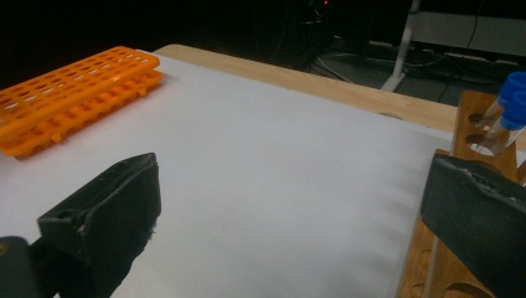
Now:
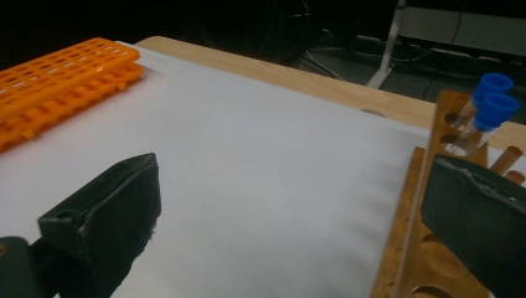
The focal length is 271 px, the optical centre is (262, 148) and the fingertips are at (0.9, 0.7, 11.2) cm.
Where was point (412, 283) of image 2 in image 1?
[444, 281]
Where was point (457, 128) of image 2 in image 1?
[483, 128]
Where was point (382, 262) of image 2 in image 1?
[407, 263]
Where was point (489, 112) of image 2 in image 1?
[517, 110]
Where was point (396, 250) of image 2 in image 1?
[421, 251]
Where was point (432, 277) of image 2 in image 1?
[465, 273]
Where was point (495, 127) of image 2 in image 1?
[524, 125]
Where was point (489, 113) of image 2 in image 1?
[517, 111]
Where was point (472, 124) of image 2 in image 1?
[499, 123]
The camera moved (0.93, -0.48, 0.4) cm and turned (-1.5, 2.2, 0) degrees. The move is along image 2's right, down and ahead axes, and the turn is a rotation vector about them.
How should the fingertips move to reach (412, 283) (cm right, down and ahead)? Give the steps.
In image 1: (444, 281)
Lens distortion: small
With the camera's turn undone = (444, 281) rotated by (1.5, -2.2, 0) degrees = (427, 269)
Shift in x = 427 - 412 = 15 px
Pixels from centre = 427 - 262 = 165 px
Depth = (focal length * move right - pixels from centre * move ahead) / shift = (271 * 0.93 - 165 * 0.4) / 15 = (252.03 - 66) / 15 = 186.03 / 15 = 12.4 cm
Right of the camera ~ 7.0 cm
Down from the camera ~ 6.3 cm
From the fingertips = (right, down, depth) - fingertips = (7.0, 6.3, 12.4) - (0.9, 0.7, 11.2) = (6.1, 5.6, 1.2) cm
Would closing now pinch that exact spot? no
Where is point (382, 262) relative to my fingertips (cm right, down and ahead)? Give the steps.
In image 1: (407, 263)
Lens distortion: small
With the camera's turn undone = (407, 263) rotated by (1.5, -2.2, 0) degrees = (392, 253)
Shift in x = 392 - 382 = 10 px
Pixels from centre = 392 - 262 = 130 px
Depth = (focal length * move right - pixels from centre * move ahead) / shift = (271 * 0.93 - 130 * 0.4) / 10 = (252.03 - 52) / 10 = 200.03 / 10 = 20.0 cm
Right of the camera ~ 9.0 cm
Down from the camera ~ 8.5 cm
From the fingertips = (right, down, depth) - fingertips = (9.0, 8.5, 20.0) - (0.9, 0.7, 11.2) = (8.1, 7.8, 8.8) cm
Would closing now pinch that exact spot? no
